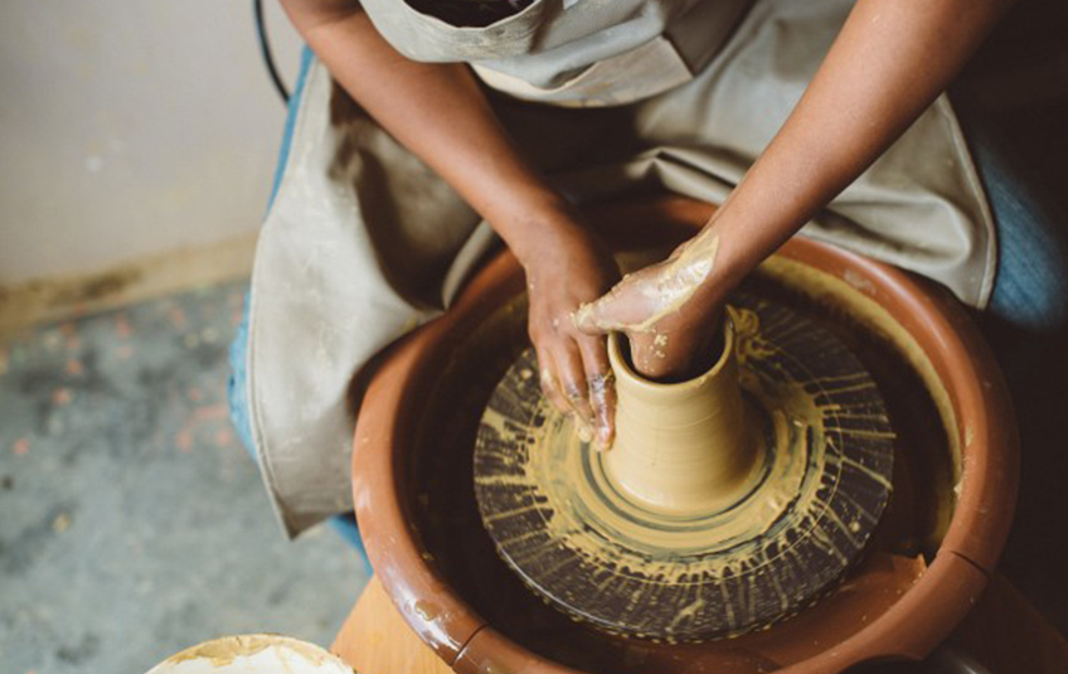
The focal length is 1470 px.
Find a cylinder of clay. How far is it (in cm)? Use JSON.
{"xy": [681, 436], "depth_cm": 92.7}
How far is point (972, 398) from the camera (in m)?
0.93
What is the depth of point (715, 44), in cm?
104.1
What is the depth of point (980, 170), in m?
1.01
